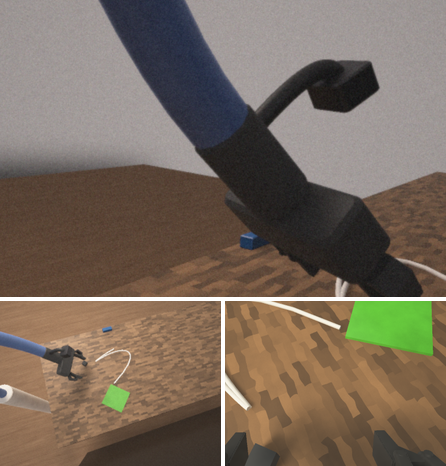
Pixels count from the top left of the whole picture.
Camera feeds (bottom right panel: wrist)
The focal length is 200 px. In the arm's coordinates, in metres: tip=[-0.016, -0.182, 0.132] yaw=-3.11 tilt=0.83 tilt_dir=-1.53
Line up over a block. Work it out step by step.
Block: pixel (262, 461)
Spot straight below the gripper: (311, 455)
Gap right in the image ≈ -0.039 m
Gap up in the image ≈ -0.007 m
Image right, in the arm's axes = (cos(yaw), sin(yaw)) = (cos(-3.11), sin(-3.11)) = (-1.000, -0.032)
Image up, in the arm's axes = (-sin(yaw), cos(yaw)) = (0.032, -1.000)
Move = gap right × image right + gap up × image up = -0.039 × (-1.000, -0.032) + (-0.007) × (0.032, -1.000) = (0.039, 0.008) m
Target = tip + move = (-0.016, -0.182) + (0.039, 0.008) = (0.023, -0.174) m
Distance to move = √(0.039² + 0.008²) = 0.040 m
Lined up already (within 0.02 m)? 0.040 ≥ 0.02, so no
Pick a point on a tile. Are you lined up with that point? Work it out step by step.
Tile: pixel (392, 321)
Spot straight below the gripper: (311, 455)
Gap right in the image ≈ 0.113 m
Gap up in the image ≈ 0.166 m
Image right, in the arm's axes = (cos(yaw), sin(yaw)) = (cos(-3.11), sin(-3.11)) = (-1.000, -0.032)
Image up, in the arm's axes = (-sin(yaw), cos(yaw)) = (0.032, -1.000)
Move = gap right × image right + gap up × image up = 0.113 × (-1.000, -0.032) + 0.166 × (0.032, -1.000) = (-0.108, -0.170) m
Target = tip + move = (-0.016, -0.182) + (-0.108, -0.170) = (-0.124, -0.352) m
Distance to move = √((-0.108)² + (-0.170)²) = 0.201 m
Lined up (within 0.02 m)? 0.201 ≥ 0.02, so no
